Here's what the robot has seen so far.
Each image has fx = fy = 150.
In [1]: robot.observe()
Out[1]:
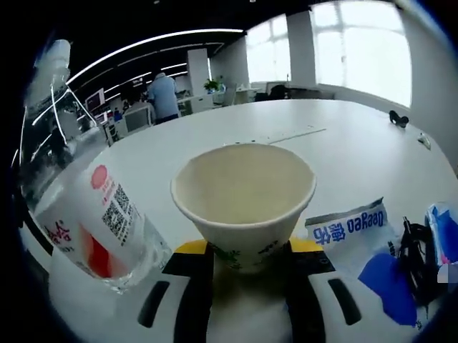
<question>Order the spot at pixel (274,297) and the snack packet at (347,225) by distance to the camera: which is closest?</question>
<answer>spot at pixel (274,297)</answer>
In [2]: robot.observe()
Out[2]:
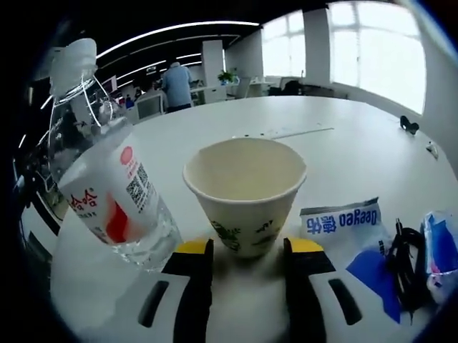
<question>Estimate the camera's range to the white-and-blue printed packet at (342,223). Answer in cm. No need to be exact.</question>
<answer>11</answer>
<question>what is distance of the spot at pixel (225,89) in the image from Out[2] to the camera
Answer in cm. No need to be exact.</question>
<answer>260</answer>
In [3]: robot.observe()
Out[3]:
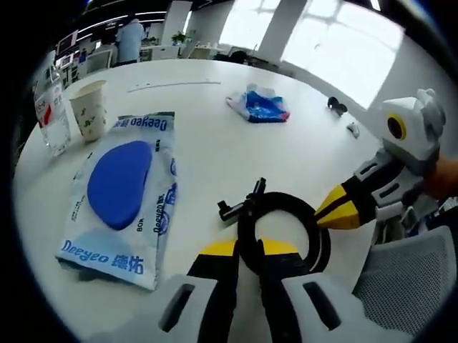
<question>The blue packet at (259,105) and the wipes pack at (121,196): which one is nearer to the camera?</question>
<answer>wipes pack</answer>
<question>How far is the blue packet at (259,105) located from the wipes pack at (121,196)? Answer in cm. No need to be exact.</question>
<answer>32</answer>
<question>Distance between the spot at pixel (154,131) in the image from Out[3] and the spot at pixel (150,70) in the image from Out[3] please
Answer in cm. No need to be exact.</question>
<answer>50</answer>
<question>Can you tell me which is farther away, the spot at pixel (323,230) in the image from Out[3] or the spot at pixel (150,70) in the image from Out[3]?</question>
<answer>spot at pixel (150,70) in the image from Out[3]</answer>
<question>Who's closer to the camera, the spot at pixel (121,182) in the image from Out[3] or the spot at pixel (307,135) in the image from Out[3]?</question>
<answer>spot at pixel (121,182) in the image from Out[3]</answer>
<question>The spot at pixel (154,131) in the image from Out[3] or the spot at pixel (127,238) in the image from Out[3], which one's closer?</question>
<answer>spot at pixel (127,238) in the image from Out[3]</answer>
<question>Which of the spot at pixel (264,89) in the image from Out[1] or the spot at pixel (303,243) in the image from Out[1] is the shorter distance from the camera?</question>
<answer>spot at pixel (303,243) in the image from Out[1]</answer>
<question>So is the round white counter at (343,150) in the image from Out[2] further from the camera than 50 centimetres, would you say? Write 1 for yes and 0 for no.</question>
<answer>0</answer>
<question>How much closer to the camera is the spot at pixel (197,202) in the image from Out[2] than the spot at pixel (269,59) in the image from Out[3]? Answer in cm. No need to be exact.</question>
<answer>205</answer>
